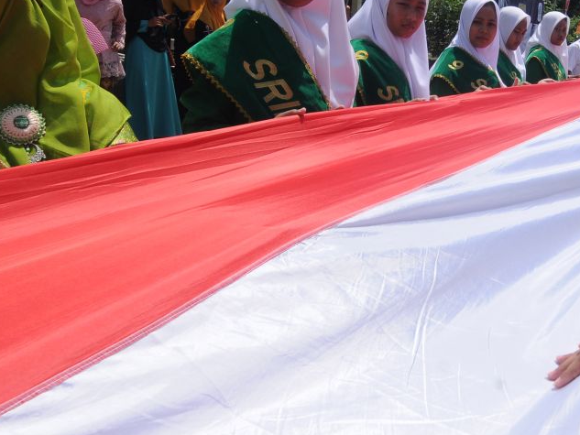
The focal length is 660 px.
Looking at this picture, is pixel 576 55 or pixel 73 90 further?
pixel 576 55

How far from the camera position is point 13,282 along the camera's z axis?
44.2 inches

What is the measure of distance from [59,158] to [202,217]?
0.37 m

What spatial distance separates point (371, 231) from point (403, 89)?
208 centimetres

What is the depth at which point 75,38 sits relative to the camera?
1743 millimetres

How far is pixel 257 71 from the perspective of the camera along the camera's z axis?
8.19 ft

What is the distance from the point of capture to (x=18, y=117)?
1.60 meters

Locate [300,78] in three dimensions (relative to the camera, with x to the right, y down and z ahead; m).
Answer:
(0.05, -0.54, 2.56)

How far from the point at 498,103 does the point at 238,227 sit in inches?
81.6

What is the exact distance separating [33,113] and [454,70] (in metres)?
3.62

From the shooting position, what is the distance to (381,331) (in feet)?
4.00

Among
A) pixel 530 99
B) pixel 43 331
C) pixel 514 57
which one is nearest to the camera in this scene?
pixel 43 331

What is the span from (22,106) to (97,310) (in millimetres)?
739

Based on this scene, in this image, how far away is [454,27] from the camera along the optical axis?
642 inches

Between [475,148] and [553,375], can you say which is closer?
[553,375]

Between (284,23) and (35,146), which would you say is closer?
(35,146)

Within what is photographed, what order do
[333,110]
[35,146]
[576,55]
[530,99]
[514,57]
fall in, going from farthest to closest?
[576,55] > [514,57] > [530,99] > [333,110] > [35,146]

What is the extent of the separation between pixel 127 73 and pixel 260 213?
159 inches

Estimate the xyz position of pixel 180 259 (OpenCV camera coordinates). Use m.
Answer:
(-0.20, 0.08, 1.26)

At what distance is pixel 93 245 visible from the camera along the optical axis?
4.10ft

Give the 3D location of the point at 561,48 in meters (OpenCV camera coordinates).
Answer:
(3.11, -1.94, 7.24)

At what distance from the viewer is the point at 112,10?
5138mm

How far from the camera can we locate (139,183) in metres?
1.56
